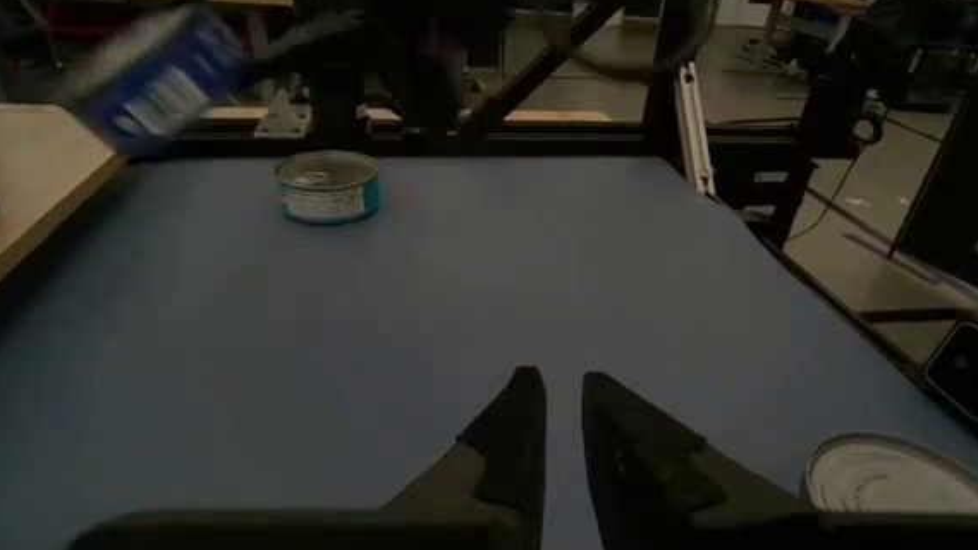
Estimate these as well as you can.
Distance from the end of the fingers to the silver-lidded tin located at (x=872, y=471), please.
around 20.0 cm
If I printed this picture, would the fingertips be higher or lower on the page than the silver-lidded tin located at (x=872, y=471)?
higher
